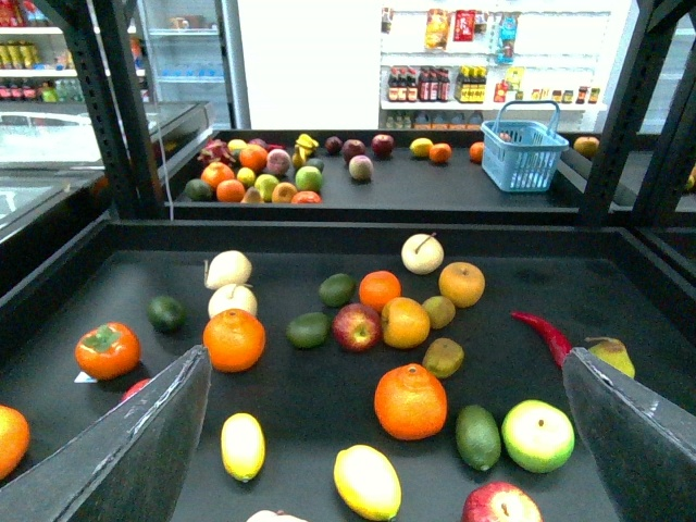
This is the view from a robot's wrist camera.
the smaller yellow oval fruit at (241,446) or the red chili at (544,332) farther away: The red chili
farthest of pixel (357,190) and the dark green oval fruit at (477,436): Pixel (357,190)
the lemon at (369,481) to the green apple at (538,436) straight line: 0.21 meters
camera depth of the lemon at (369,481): 0.49 meters
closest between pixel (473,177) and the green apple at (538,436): The green apple at (538,436)
